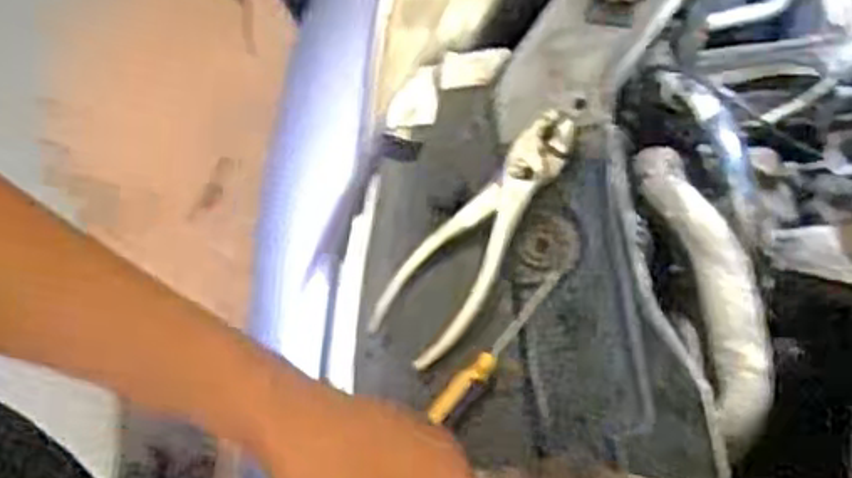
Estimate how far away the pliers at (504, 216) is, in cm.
70.0
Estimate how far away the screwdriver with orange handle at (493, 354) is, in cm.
68.4
